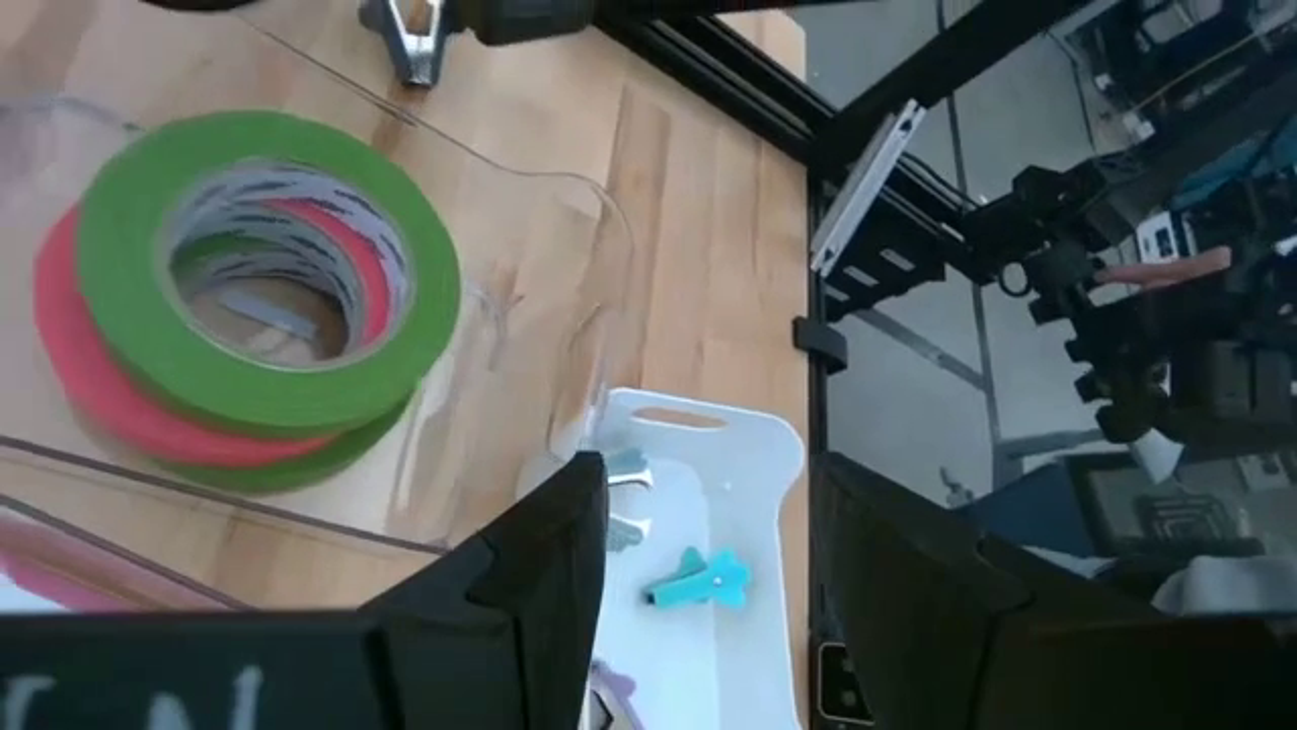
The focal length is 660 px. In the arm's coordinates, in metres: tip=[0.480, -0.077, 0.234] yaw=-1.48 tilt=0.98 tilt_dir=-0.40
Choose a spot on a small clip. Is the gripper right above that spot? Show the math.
Small clip: pixel (700, 585)
Where the gripper would land: (365, 622)
Offset right in the picture ~ 0.160 m
Offset up in the picture ~ 0.027 m
Picture right, in the arm's axes = (cos(yaw), sin(yaw)) = (cos(-1.48), sin(-1.48)) = (0.091, -0.996)
Picture up, in the arm's axes = (-sin(yaw), cos(yaw)) = (0.996, 0.091)
Move = offset right * picture right + offset up * picture up = 0.160 * (0.091, -0.996) + 0.027 * (0.996, 0.091) = (0.041, -0.157) m
Target = tip + move = (0.480, -0.077) + (0.041, -0.157) = (0.521, -0.234) m
Distance to move = sqrt(0.041**2 + (-0.157)**2) = 0.162 m
Lined up (within 0.02 m)? 0.162 >= 0.02, so no
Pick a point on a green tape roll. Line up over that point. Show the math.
Green tape roll: pixel (209, 159)
Where the gripper would land: (365, 622)
Offset right in the picture ~ -0.101 m
Offset up in the picture ~ 0.137 m
Picture right, in the arm's axes = (cos(yaw), sin(yaw)) = (cos(-1.48), sin(-1.48)) = (0.091, -0.996)
Picture up, in the arm's axes = (-sin(yaw), cos(yaw)) = (0.996, 0.091)
Move = offset right * picture right + offset up * picture up = -0.101 * (0.091, -0.996) + 0.137 * (0.996, 0.091) = (0.127, 0.113) m
Target = tip + move = (0.480, -0.077) + (0.127, 0.113) = (0.607, 0.036) m
Distance to move = sqrt(0.127**2 + 0.113**2) = 0.170 m
Lined up before the move (within 0.02 m)? 0.170 >= 0.02, so no
